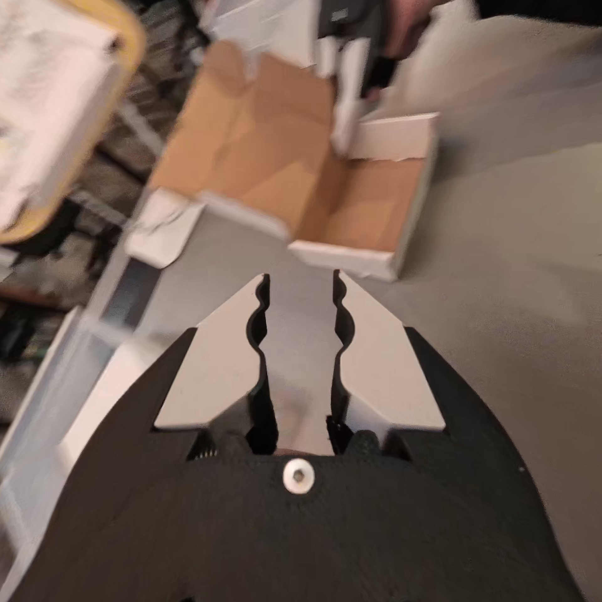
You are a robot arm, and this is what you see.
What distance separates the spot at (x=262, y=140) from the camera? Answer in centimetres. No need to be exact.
about 27 cm
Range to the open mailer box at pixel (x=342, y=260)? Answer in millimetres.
about 258 mm
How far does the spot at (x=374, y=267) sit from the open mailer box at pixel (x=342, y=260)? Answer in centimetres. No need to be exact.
about 3 cm
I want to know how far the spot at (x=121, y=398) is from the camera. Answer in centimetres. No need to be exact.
about 7 cm
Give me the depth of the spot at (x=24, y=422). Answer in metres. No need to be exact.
about 0.32 m
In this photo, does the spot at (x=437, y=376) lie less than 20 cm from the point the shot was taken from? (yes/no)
yes
